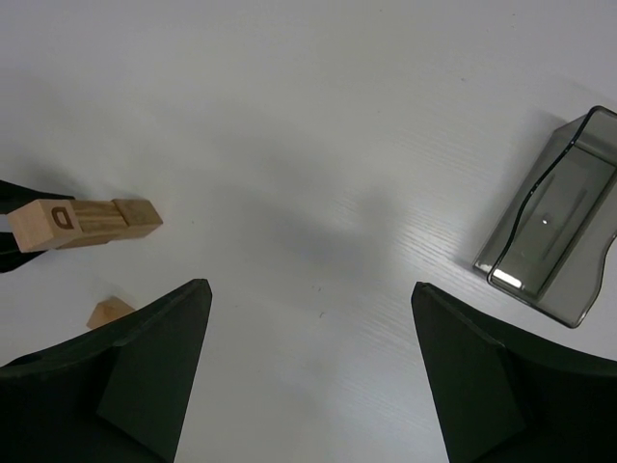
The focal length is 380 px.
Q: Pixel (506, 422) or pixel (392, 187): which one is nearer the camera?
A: Should be pixel (506, 422).
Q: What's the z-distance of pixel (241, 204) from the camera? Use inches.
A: Approximately 16 in.
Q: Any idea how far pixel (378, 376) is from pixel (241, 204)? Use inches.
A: I get 9 in.
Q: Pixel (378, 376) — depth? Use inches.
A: Close to 15 in.
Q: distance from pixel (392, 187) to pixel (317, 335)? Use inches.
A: They're about 7 in apart.
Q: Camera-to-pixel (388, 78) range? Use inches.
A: About 14 in from the camera.
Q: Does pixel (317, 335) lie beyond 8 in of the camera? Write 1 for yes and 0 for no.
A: 1
